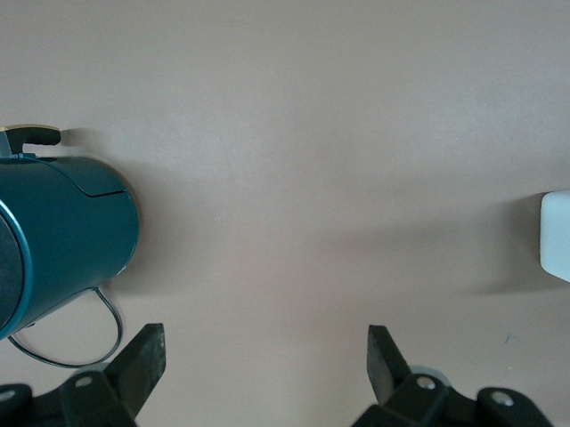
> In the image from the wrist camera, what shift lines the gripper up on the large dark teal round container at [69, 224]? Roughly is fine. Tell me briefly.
263 millimetres to the left and 30 millimetres up, roughly.
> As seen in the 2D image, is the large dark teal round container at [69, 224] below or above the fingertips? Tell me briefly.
The large dark teal round container at [69, 224] appears above the fingertips in the 2D image.
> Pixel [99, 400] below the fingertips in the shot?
Yes.
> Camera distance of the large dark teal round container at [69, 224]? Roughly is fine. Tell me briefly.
Its depth is about 428 millimetres.
